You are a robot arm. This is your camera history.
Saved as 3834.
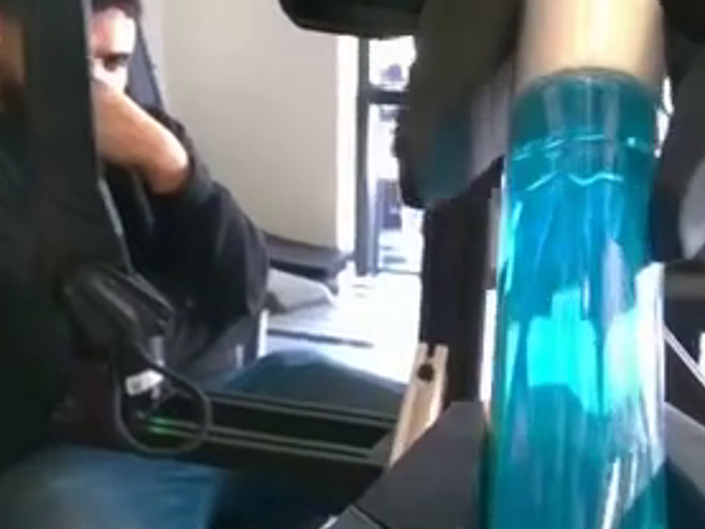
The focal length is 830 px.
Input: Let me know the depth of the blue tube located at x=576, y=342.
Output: 8.5 cm.
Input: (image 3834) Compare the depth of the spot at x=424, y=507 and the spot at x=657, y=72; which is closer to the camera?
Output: The spot at x=424, y=507.
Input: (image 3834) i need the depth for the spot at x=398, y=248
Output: 349.5 cm.
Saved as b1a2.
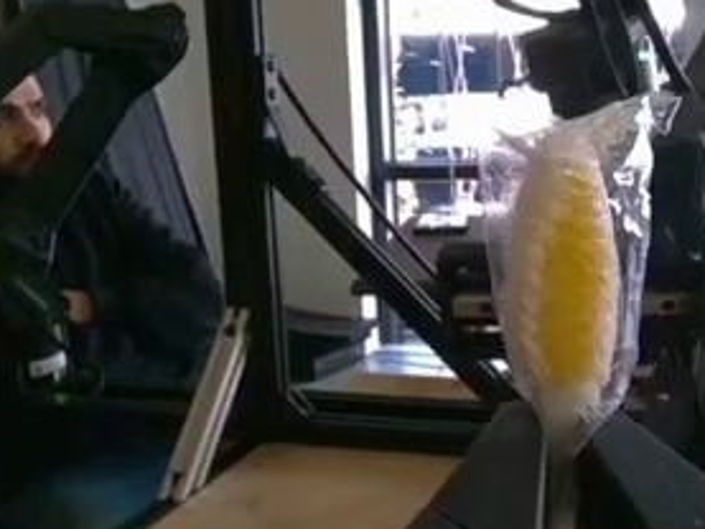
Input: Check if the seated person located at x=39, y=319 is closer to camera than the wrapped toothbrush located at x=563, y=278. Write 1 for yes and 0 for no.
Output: 0
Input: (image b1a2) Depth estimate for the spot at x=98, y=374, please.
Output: 76.5 cm.
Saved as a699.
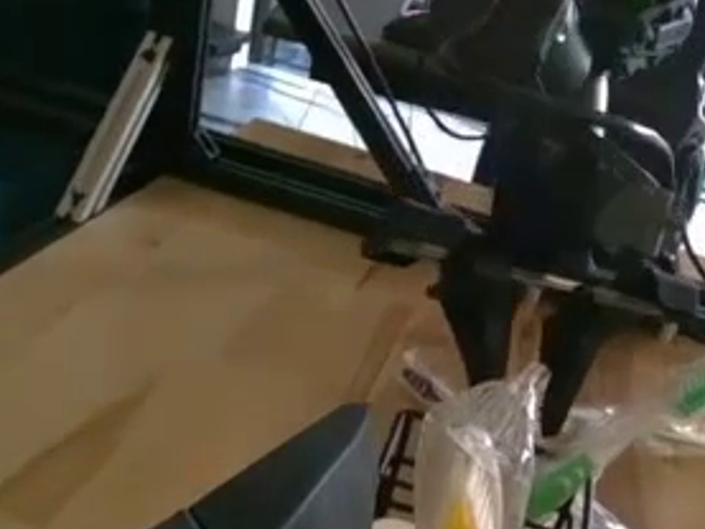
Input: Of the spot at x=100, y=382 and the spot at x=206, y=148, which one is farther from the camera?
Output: The spot at x=206, y=148.
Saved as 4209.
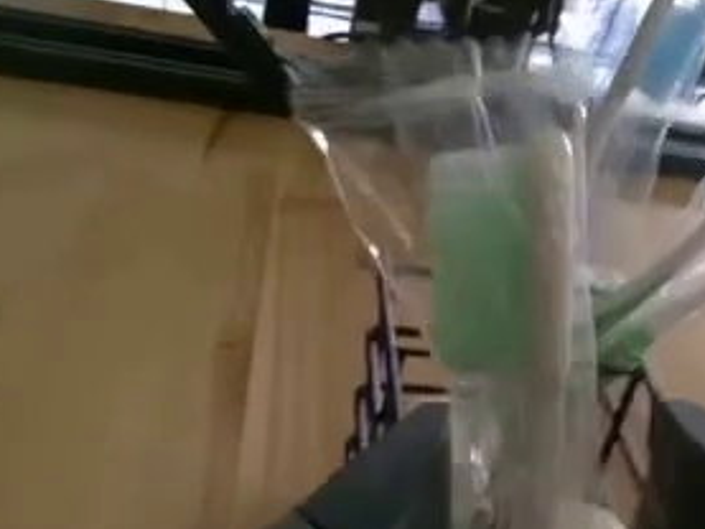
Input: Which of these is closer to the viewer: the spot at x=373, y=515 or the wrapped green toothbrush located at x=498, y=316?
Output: The spot at x=373, y=515.
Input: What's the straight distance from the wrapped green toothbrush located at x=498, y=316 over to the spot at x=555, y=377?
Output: 1.1 cm.
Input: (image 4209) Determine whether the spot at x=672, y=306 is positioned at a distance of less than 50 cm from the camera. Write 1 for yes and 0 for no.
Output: 1
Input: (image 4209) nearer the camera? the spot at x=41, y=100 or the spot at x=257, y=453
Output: The spot at x=257, y=453.
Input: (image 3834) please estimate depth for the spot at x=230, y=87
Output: 342.8 cm.
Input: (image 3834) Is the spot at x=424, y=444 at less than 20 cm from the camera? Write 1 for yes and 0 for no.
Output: 1
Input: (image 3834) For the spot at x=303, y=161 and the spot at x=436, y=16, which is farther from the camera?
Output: The spot at x=303, y=161.
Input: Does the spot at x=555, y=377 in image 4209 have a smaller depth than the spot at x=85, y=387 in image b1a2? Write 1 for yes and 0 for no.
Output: 1
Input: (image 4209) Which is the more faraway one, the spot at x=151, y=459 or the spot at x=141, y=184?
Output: The spot at x=141, y=184.
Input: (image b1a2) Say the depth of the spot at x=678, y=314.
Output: 35.5 cm.
